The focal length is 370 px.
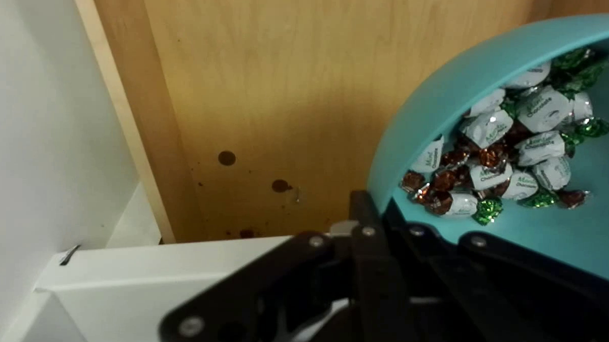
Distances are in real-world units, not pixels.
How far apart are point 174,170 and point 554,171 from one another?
322mm

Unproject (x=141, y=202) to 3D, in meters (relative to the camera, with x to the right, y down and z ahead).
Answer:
(-0.200, 0.039, 0.455)

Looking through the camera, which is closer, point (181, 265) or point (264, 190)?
point (181, 265)

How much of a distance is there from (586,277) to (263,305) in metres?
0.09

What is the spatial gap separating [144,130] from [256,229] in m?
0.22

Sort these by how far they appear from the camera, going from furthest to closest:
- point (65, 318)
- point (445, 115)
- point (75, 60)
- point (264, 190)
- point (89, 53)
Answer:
1. point (264, 190)
2. point (89, 53)
3. point (75, 60)
4. point (65, 318)
5. point (445, 115)

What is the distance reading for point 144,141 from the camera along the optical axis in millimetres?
312

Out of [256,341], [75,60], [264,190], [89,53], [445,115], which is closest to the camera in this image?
[256,341]

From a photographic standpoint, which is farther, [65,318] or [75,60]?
[75,60]

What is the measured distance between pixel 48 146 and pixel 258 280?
293 millimetres

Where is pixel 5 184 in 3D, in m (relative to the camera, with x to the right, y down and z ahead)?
(-0.210, 0.010, 0.260)

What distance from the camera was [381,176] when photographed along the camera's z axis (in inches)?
6.16

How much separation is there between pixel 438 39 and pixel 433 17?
22 mm

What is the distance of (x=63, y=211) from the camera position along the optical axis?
1.067 ft

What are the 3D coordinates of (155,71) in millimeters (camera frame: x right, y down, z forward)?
(-138, -92, 345)

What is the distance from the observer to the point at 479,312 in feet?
0.27

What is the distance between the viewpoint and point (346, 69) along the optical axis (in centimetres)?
37.4

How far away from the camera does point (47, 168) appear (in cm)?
30.6

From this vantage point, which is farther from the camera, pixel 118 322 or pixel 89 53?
pixel 89 53

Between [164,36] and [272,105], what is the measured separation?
120 millimetres

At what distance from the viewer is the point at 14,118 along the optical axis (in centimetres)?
27.2

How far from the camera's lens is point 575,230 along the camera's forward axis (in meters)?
0.22

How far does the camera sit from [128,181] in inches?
17.85
